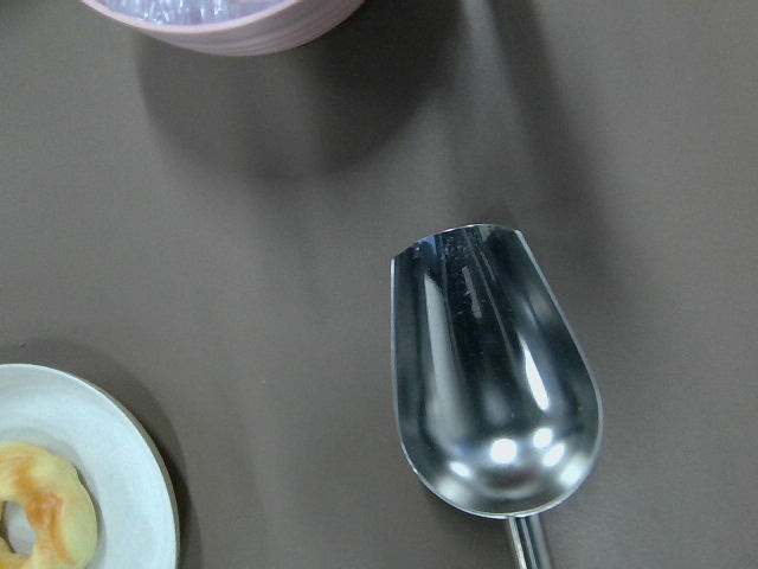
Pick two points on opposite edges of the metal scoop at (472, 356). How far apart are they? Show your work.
Real span ≈ 14.4 cm
Edges: (420, 239), (541, 511)
Span in the image = sqrt((541 - 420)^2 + (511 - 239)^2) = 298 px
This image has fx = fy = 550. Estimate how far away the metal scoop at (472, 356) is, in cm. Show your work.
Distance = focal length * real span / span in the image = 550 * 14.4 / 298 = 26.6 cm
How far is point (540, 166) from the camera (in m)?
0.304
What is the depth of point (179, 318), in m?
0.340
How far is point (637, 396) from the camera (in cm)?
29.0
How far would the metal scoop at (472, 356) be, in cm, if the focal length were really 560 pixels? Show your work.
Distance = focal length * real span / span in the image = 560 * 14.4 / 298 = 27.1 cm
